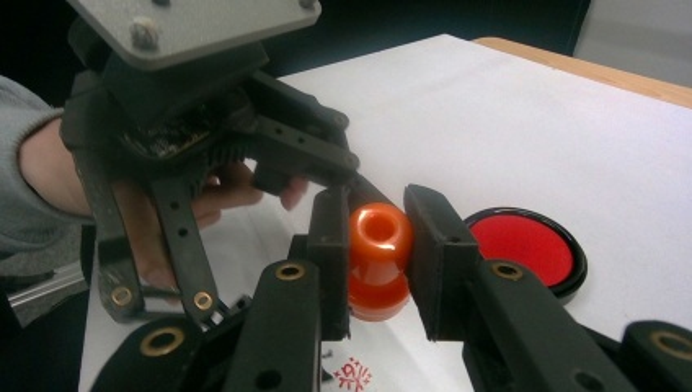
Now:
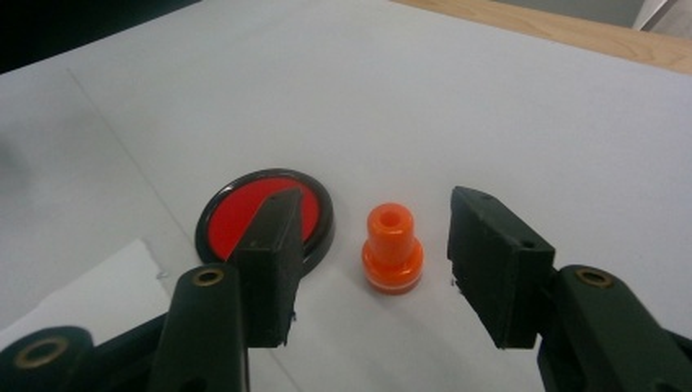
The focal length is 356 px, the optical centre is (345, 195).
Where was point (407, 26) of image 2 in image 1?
[596, 100]
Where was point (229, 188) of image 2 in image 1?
[476, 217]
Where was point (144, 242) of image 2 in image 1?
hidden
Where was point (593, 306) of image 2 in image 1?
on the gripper
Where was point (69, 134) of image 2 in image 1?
hidden
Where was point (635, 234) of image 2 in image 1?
out of view
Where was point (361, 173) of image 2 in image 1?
[589, 227]
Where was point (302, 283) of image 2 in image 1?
hidden
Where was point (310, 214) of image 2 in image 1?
[563, 254]
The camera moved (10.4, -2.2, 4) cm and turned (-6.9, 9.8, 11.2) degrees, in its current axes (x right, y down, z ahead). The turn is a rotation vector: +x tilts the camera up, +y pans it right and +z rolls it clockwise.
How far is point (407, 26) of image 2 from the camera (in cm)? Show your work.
Match in image 1: (596, 100)
Lens distortion: small
With the camera's turn undone = (596, 100) rotated by (6.9, -9.8, -11.2) degrees = (498, 24)
Disparity in x = 498 - 407 = 91 px
Pixels from centre = 498 - 345 = 153 px
Depth = (focal length · move right - pixels from centre · move ahead) / disparity = (356 · 10.4 - 153 · 4) / 91 = (3702.4 - 612) / 91 = 3090.4 / 91 = 34.0 cm
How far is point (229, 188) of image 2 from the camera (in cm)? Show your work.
Match in image 1: (476, 217)
Lens distortion: small
With the camera's turn undone = (476, 217) rotated by (6.9, -9.8, -11.2) degrees = (409, 155)
Disparity in x = 409 - 229 = 180 px
Pixels from centre = 409 - 345 = 64 px
Depth = (focal length · move right - pixels from centre · move ahead) / disparity = (356 · 10.4 - 64 · 4) / 180 = (3702.4 - 256) / 180 = 3446.4 / 180 = 19.1 cm
